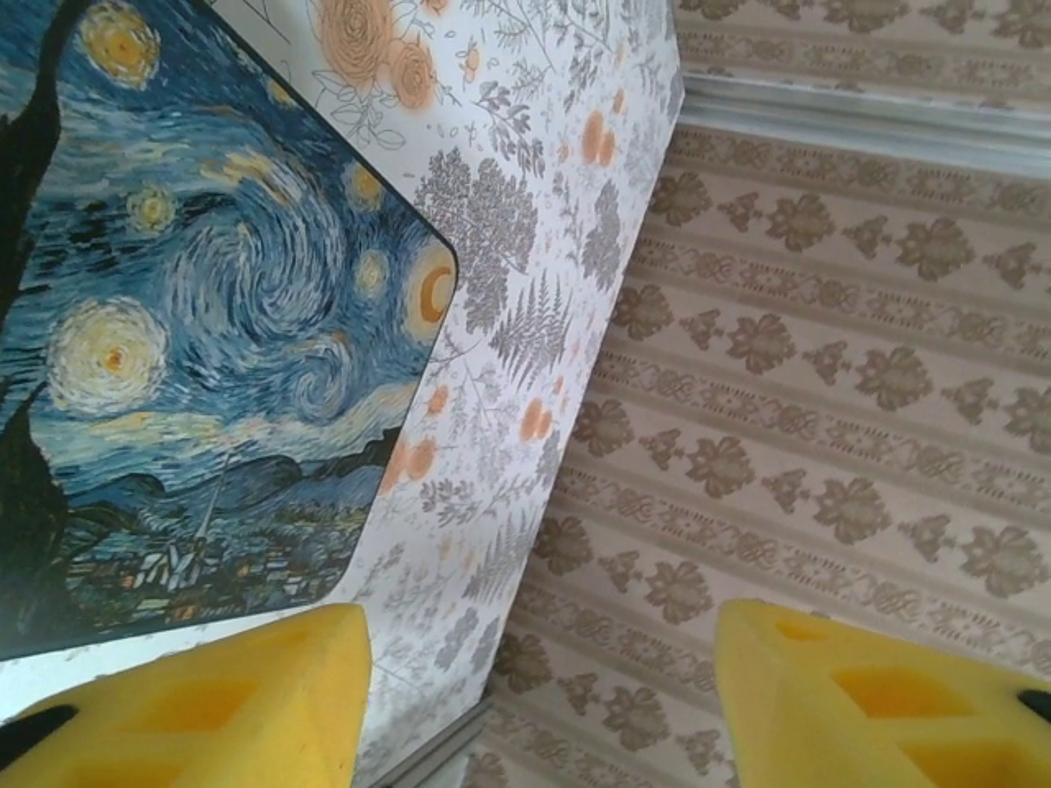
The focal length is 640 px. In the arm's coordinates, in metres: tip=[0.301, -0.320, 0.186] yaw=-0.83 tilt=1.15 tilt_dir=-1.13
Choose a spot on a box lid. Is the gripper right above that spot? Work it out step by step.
Box lid: at (197, 345)
Going straight down, the gripper lands at: (105, 443)
Offset right in the picture ~ 0.026 m
Offset up in the picture ~ 0.006 m
Picture right, in the arm's axes = (cos(yaw), sin(yaw)) = (cos(-0.83), sin(-0.83)) = (0.675, -0.738)
Picture up, in the arm's axes = (-sin(yaw), cos(yaw)) = (0.738, 0.675)
Move = offset right * picture right + offset up * picture up = 0.026 * (0.675, -0.738) + 0.006 * (0.738, 0.675) = (0.022, -0.015) m
Target = tip + move = (0.301, -0.320) + (0.022, -0.015) = (0.323, -0.335) m
Distance to move = sqrt(0.022**2 + (-0.015)**2) = 0.027 m
Lined up (within 0.02 m)? 0.027 >= 0.02, so no
